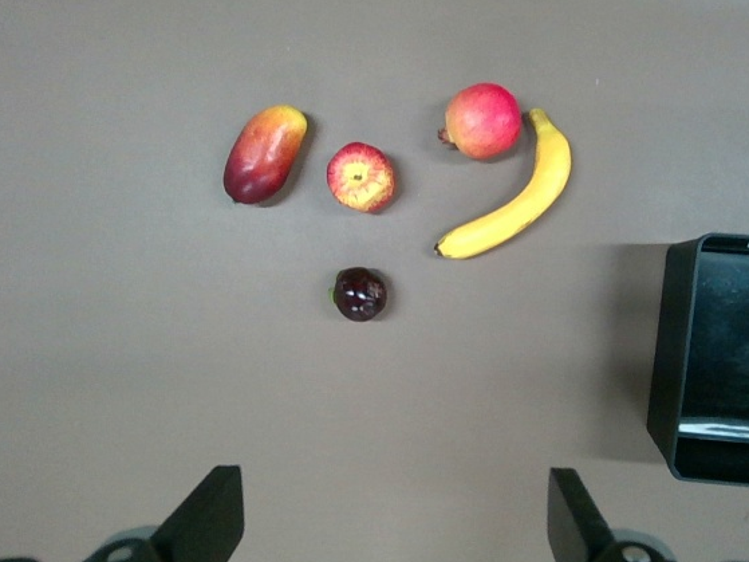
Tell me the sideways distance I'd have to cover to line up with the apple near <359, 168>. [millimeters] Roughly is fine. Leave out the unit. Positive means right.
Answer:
-61
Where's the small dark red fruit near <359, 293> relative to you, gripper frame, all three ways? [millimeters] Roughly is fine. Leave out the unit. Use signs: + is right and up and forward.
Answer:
(-64, +32, +405)
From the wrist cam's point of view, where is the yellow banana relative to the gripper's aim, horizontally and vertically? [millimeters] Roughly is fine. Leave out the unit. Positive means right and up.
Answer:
(+71, +98)
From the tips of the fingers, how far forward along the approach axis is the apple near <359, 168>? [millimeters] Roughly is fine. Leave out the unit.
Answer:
390
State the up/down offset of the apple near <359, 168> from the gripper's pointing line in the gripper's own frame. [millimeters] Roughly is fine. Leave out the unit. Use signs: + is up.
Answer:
+163
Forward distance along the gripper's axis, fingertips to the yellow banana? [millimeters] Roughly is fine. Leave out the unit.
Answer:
409
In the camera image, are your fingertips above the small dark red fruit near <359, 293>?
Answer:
no
